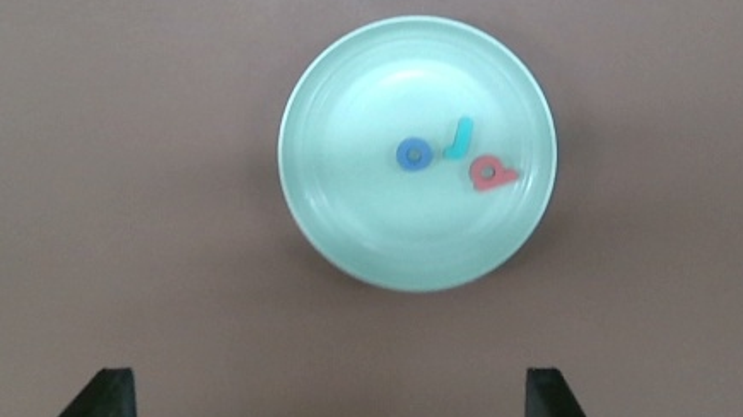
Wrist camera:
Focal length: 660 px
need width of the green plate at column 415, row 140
Measured across, the green plate at column 415, row 140 comes to 19.6 cm.
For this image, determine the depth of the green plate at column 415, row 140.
As far as I can tell, the green plate at column 415, row 140 is 48.6 cm from the camera.
